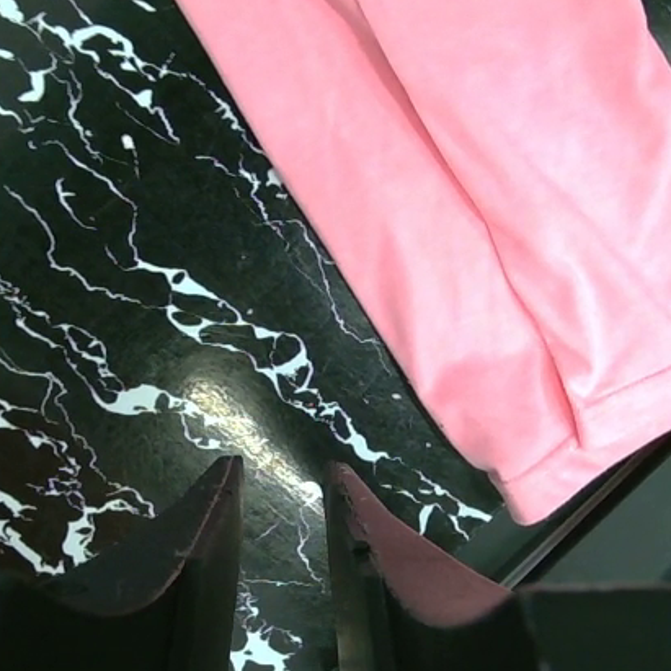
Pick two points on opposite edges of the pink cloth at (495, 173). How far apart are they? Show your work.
True span ≈ 17.3 cm
Opposite edges: (341, 270), (668, 66)
Apparent span = √((668 − 341)² + (270 − 66)²) = 385 px
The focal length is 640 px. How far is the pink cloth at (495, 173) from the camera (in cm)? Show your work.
Depth = focal length × true span ÷ apparent span = 640 × 17.3 ÷ 385 = 28.8 cm
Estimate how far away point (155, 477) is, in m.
0.324
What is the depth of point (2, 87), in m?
0.289
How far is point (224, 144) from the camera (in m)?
0.295
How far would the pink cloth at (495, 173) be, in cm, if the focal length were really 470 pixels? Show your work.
Depth = focal length × true span ÷ apparent span = 470 × 17.3 ÷ 385 = 21.1 cm
